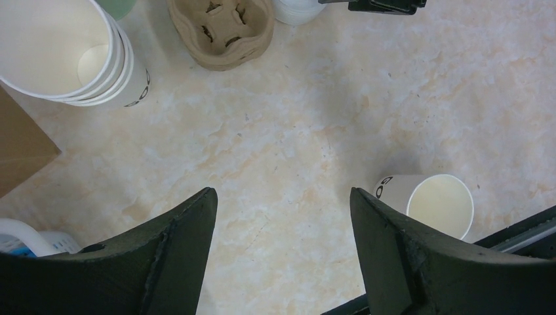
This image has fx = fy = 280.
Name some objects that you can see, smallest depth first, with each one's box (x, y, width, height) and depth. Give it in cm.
- white paper cup: [0, 0, 116, 100]; 25.4 cm
- white plastic basket: [0, 219, 82, 38]; 25.7 cm
- white paper cup: [67, 24, 83, 83]; 28.7 cm
- brown cardboard box: [0, 87, 60, 111]; 30.6 cm
- white paper cup: [372, 174, 102, 66]; 36.7 cm

